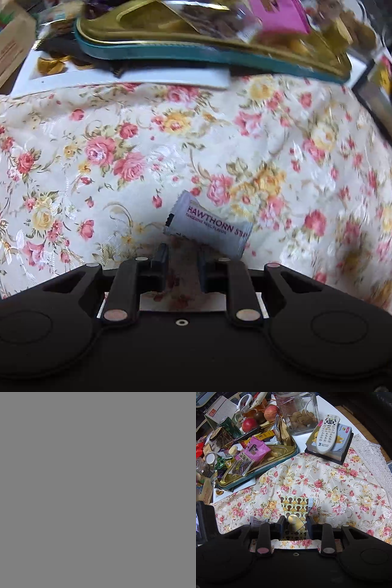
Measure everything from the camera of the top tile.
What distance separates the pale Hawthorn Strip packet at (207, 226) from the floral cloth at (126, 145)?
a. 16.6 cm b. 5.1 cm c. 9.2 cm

c

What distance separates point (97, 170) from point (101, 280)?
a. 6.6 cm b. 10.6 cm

b

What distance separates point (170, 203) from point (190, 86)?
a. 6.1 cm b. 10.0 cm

b

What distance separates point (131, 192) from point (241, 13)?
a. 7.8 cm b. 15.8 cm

b

